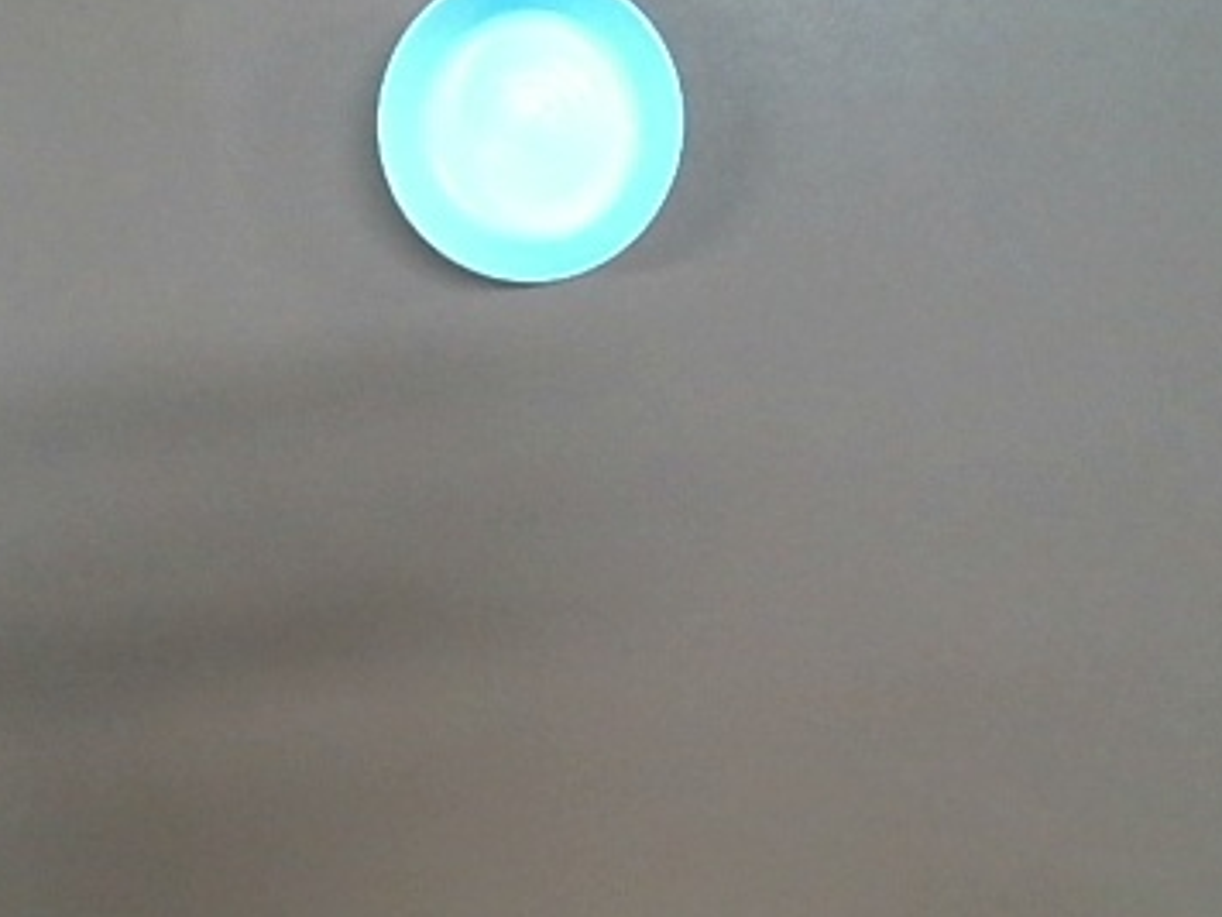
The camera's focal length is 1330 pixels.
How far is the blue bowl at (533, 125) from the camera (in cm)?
53.8
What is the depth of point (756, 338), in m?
0.580
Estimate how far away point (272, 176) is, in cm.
56.5
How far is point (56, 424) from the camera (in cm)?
59.7
